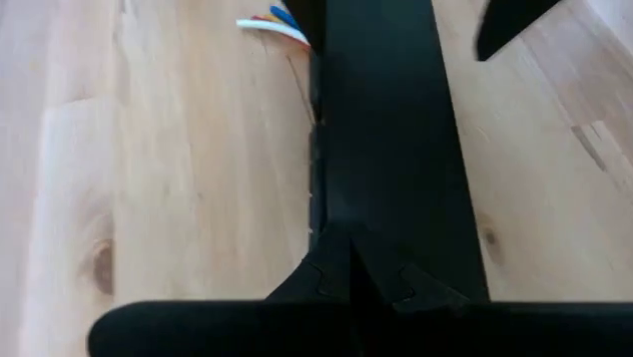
* **the spot at pixel (168,248) depth estimate (m):** 0.162
* **the spot at pixel (521,63) depth estimate (m):** 0.190
* **the spot at pixel (494,267) depth estimate (m):** 0.148
* **the spot at pixel (126,171) depth estimate (m):** 0.181
